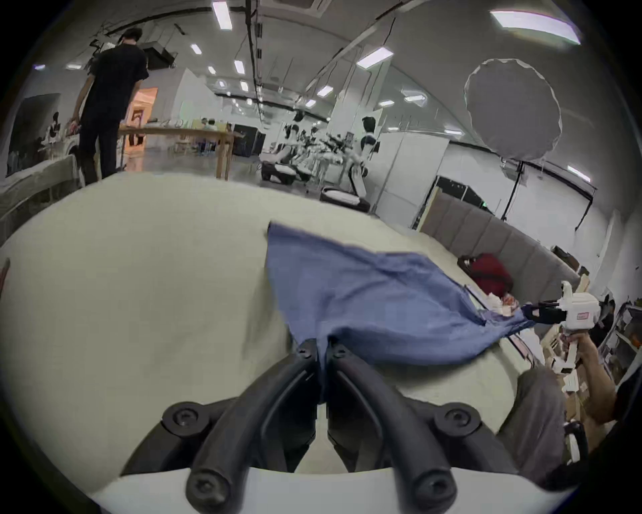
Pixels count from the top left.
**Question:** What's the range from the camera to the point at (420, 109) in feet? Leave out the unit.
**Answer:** 19.3

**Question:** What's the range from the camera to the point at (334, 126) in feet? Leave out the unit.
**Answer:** 16.1

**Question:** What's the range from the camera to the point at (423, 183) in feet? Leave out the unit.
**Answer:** 8.3

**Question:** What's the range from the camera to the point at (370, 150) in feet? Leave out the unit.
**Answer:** 7.2

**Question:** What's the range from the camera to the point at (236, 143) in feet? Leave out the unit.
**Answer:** 21.0

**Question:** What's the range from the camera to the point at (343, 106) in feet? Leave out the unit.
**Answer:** 15.1

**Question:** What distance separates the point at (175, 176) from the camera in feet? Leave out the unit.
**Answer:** 2.4

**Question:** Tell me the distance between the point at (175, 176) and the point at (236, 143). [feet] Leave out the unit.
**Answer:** 25.0

